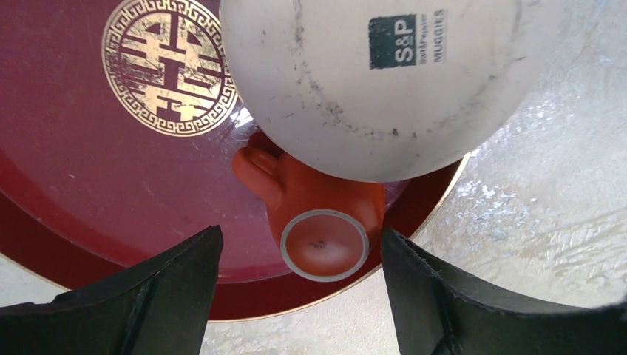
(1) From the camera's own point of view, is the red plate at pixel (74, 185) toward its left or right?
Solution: left
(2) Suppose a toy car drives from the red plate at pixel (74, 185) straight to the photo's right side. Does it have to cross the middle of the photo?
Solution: yes
